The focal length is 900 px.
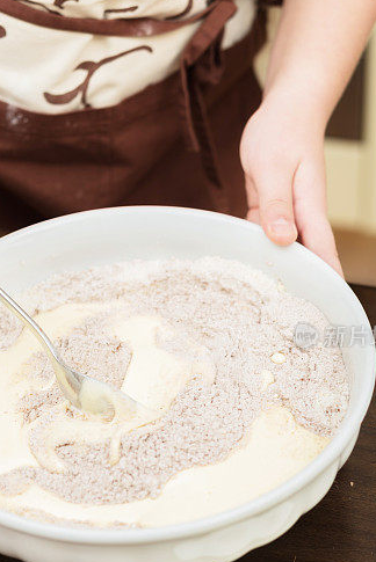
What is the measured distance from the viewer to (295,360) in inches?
32.1

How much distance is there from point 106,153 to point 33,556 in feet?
2.01

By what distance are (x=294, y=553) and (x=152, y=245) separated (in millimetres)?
360

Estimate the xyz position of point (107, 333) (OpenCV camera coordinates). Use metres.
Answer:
(-0.08, 0.05, 0.86)

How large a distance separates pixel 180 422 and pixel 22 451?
5.2 inches

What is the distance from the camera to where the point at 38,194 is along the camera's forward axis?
3.84 feet

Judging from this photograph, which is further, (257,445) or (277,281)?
(277,281)

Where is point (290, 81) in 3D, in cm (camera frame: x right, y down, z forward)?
(11, -22, 102)

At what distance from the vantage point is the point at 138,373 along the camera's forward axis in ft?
2.64

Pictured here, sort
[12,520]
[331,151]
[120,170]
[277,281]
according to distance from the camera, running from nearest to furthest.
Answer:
[12,520]
[277,281]
[120,170]
[331,151]

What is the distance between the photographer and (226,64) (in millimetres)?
1208

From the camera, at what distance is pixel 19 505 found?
2.24 feet

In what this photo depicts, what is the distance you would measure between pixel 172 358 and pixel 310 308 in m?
0.15

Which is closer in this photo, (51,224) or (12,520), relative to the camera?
(12,520)

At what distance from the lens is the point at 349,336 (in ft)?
2.65

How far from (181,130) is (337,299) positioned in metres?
0.45

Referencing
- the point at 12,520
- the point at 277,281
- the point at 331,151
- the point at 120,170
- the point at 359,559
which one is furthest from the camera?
the point at 331,151

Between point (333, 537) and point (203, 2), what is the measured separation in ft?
2.19

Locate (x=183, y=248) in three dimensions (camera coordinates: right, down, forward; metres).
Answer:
(0.00, -0.03, 0.95)

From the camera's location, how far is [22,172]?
1151mm

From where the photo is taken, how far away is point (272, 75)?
111 cm

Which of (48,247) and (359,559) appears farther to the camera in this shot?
(48,247)

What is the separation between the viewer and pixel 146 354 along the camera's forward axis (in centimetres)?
83
